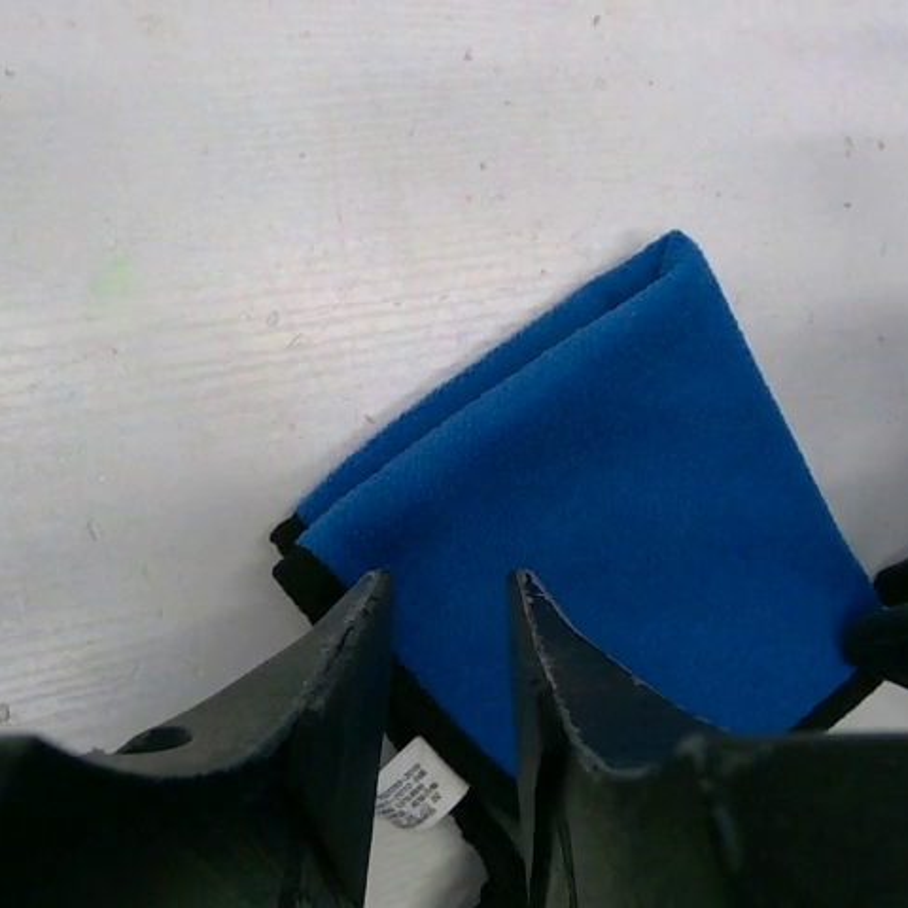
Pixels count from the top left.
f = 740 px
Prompt: After flipping this image so left swaps with right, is the blue towel located at x=613, y=454 on the right or left?
Response: Left.

Prompt: Drag the blue towel located at x=613, y=454 horizontally toward the nearest side edge of the frame. Which of its sides is at the front, left or right?
Response: Right.

